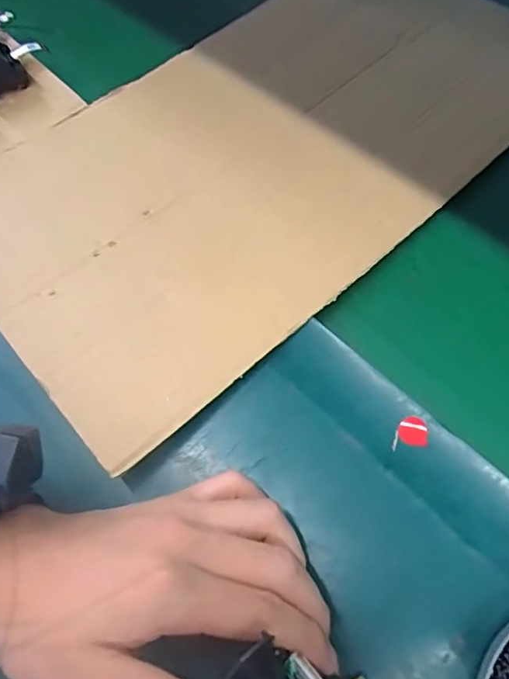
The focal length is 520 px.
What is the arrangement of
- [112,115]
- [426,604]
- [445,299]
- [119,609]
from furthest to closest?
1. [112,115]
2. [445,299]
3. [426,604]
4. [119,609]

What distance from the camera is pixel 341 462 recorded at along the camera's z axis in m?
0.302

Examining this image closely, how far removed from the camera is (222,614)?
0.223 meters

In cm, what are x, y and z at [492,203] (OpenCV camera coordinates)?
(17.6, -10.0, 36.7)

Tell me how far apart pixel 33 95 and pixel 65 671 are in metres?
0.477

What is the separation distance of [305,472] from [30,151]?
1.200 feet

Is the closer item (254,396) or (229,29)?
(254,396)

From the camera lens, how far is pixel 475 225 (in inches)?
14.45

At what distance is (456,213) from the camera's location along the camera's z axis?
0.370 meters

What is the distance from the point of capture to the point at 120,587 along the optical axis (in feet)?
0.741

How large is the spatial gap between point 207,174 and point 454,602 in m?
0.341

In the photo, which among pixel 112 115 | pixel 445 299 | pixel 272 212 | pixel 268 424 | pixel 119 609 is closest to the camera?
pixel 119 609

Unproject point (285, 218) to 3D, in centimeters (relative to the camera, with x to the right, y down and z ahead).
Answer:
(2.5, -9.4, 40.0)

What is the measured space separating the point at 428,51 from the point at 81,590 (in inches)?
18.89

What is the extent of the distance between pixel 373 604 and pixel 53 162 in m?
0.413

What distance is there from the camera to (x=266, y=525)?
26.4 cm

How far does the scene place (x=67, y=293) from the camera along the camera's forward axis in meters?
0.373

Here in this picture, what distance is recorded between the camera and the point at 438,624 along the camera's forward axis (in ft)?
0.861

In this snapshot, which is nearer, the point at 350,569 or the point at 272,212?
the point at 350,569

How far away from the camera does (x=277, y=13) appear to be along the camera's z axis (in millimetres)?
475

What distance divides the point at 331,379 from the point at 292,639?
0.466 feet

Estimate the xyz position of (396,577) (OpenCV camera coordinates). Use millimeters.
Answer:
(75, 124, 275)

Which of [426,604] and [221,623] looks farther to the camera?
[426,604]
